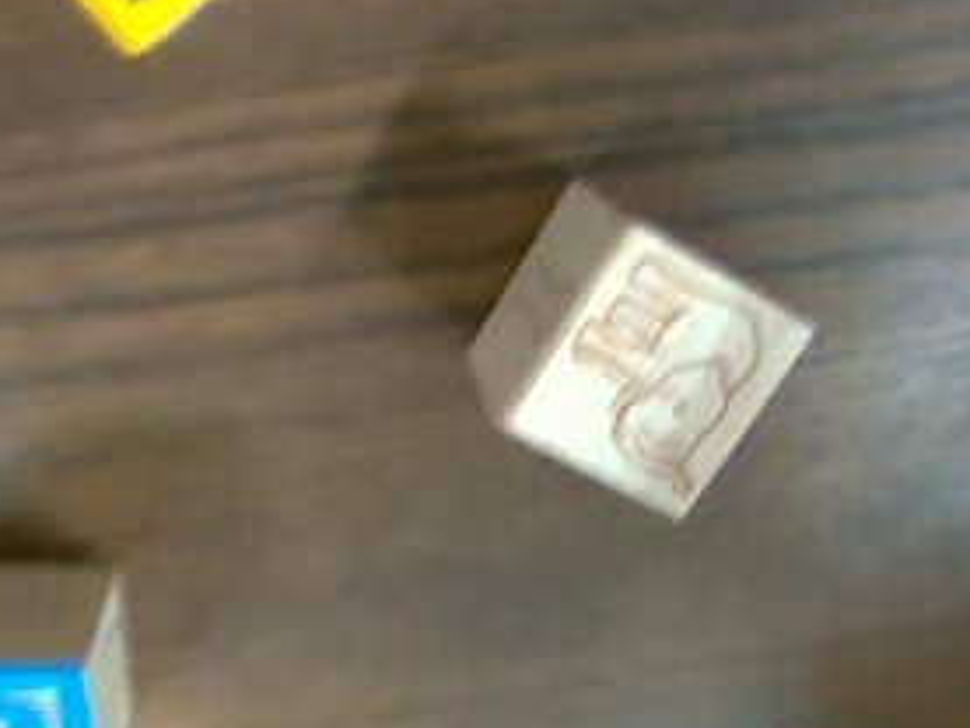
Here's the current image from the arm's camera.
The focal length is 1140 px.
- What distance is the wooden block at column 635, row 351 from the camera at? Answer in a sentence.
- Seen from the camera, the wooden block at column 635, row 351 lies at a depth of 14.6 centimetres.
- Looking at the wooden block at column 635, row 351, how wide is it? Answer in a sentence.
- To fit around the wooden block at column 635, row 351, the fingers should spread 3.8 centimetres.
